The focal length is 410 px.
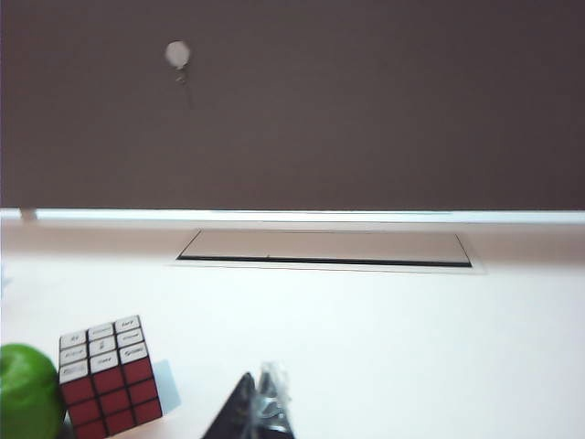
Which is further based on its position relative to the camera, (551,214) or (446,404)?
(551,214)

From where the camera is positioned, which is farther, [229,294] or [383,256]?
[383,256]

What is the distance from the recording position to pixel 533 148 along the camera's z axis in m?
0.552

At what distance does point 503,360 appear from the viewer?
0.348 metres

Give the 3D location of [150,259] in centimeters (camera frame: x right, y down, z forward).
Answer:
(-19.4, 5.4, 54.9)

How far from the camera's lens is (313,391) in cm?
32.5

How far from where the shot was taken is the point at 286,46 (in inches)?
21.18

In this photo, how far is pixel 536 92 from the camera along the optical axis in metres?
0.524

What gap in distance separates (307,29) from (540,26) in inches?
10.92

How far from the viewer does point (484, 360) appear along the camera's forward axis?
34.9cm

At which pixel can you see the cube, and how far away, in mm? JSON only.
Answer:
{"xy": [109, 375], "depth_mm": 279}

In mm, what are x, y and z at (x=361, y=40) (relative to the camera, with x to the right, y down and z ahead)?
(80, -223, 524)

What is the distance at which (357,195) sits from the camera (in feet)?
2.002

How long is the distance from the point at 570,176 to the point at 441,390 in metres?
0.399

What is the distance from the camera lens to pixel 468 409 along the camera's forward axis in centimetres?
30.3

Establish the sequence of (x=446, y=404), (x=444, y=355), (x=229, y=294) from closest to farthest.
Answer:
(x=446, y=404) → (x=444, y=355) → (x=229, y=294)

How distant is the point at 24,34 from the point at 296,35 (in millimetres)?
378

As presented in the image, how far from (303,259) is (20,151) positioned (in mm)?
479
